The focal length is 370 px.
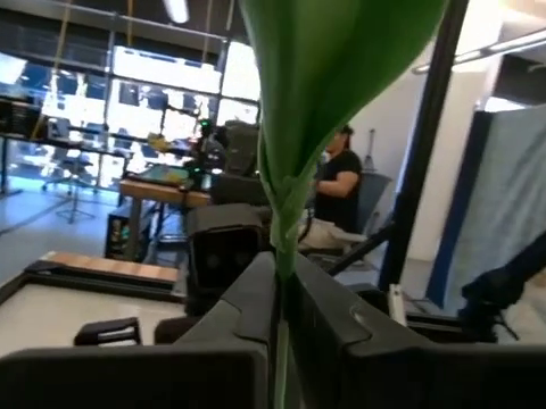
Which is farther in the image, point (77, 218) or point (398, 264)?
point (77, 218)

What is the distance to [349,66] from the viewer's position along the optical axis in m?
0.086

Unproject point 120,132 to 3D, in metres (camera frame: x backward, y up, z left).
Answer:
(-4.367, 0.882, 1.872)

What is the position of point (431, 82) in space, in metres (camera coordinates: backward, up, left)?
(-0.783, 0.252, -0.325)

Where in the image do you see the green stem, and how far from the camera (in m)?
(283,256), 0.095 m

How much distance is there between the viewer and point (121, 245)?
8.380 ft

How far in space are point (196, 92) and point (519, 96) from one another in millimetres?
3617

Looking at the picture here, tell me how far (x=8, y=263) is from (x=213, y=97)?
2.963 metres

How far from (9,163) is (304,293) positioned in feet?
17.189

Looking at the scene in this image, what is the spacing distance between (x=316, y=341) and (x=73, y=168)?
502.4cm

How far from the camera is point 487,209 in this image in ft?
9.035

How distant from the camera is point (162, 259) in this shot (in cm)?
292.1

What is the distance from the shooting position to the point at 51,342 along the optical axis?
1.731 ft

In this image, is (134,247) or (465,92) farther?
(465,92)

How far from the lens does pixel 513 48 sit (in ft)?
12.373

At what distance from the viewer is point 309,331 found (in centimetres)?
7.7

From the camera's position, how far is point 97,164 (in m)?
4.449
